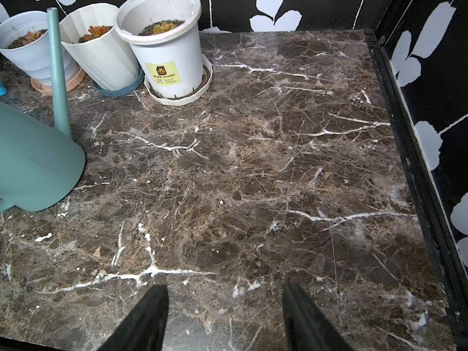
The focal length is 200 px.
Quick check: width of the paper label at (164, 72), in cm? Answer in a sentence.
The width of the paper label at (164, 72) is 5.9cm.

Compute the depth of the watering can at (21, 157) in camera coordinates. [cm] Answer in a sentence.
The watering can at (21, 157) sits 30.9cm from the camera.

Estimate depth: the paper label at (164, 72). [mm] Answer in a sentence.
From the lens, the paper label at (164, 72) is about 411mm away.

